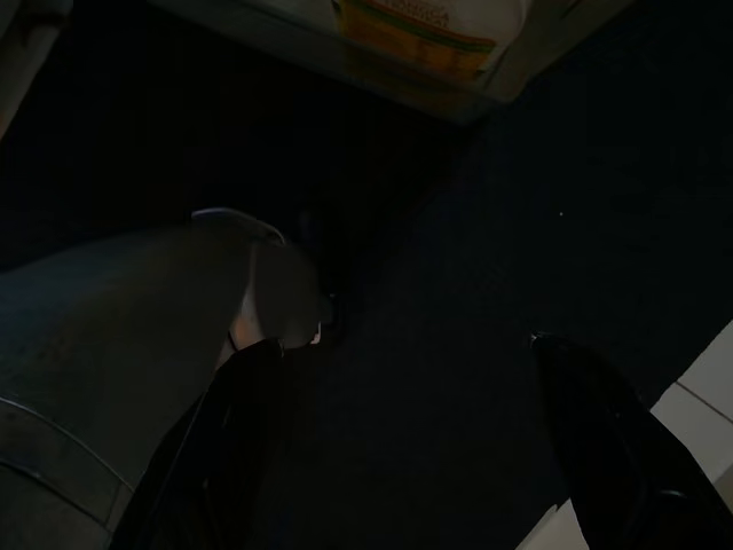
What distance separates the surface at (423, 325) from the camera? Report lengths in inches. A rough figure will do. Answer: 25 in
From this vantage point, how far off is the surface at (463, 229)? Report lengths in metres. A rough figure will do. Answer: 0.62 m
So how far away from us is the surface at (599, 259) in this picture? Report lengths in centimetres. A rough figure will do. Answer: 62 cm
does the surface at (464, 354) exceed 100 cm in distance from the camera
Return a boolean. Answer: false
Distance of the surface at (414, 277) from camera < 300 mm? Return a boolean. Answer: false
